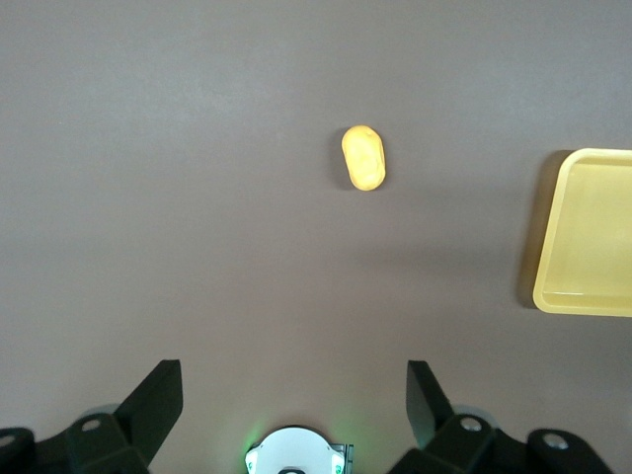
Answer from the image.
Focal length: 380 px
the potato located at x=363, y=158 L-R distance from jaws: Right 7.2 cm
